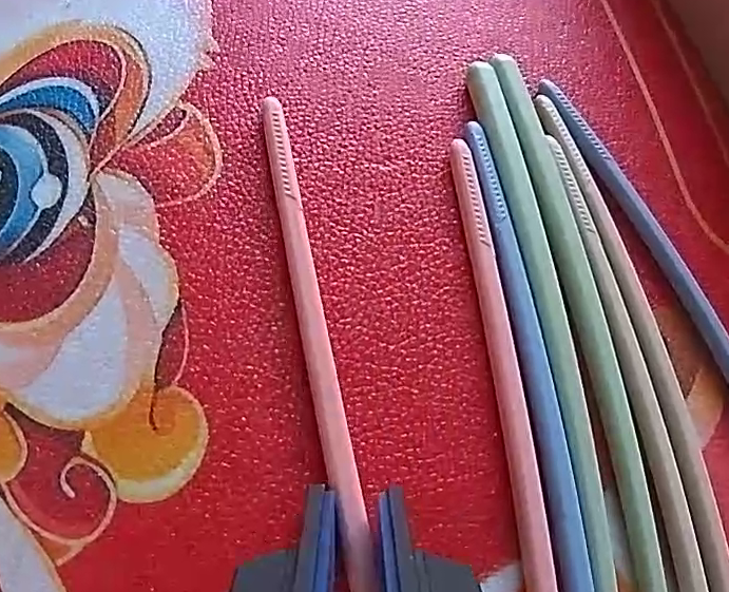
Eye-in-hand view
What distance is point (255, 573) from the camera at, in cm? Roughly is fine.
9
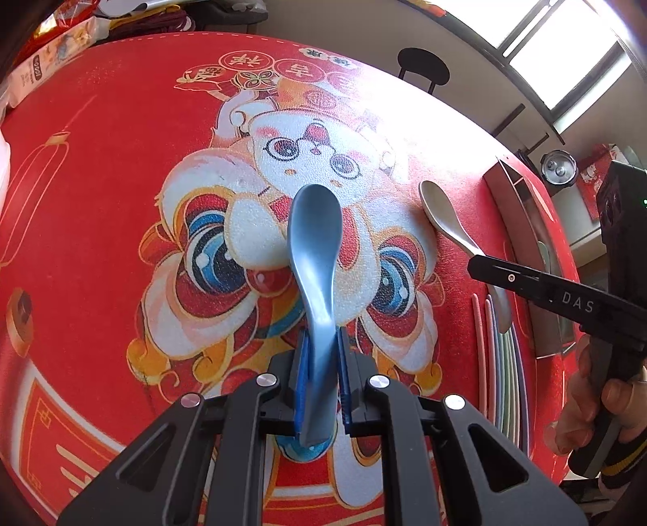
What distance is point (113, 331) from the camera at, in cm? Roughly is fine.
10
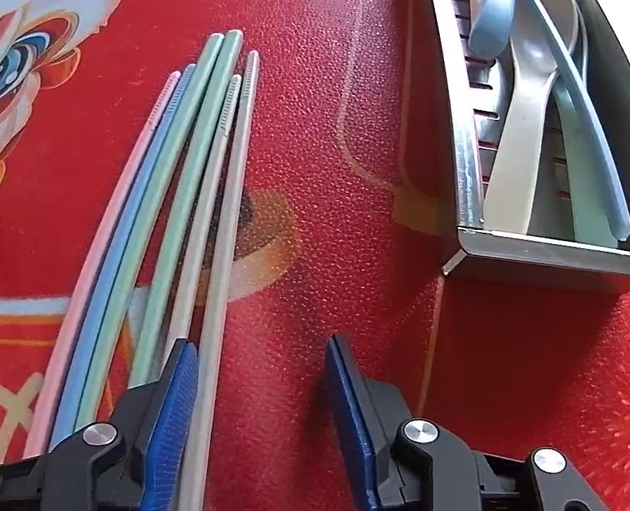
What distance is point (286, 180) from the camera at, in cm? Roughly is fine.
15
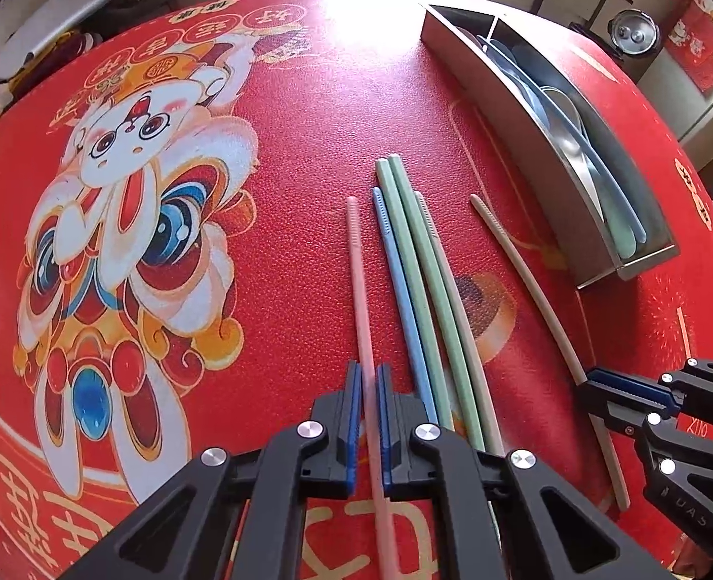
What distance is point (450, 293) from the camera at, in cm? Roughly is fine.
14
